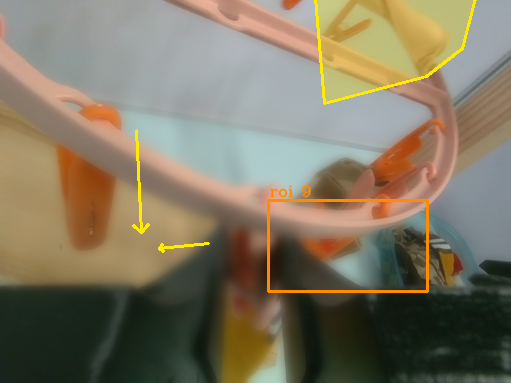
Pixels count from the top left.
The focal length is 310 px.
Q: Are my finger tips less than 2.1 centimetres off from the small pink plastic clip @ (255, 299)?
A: no
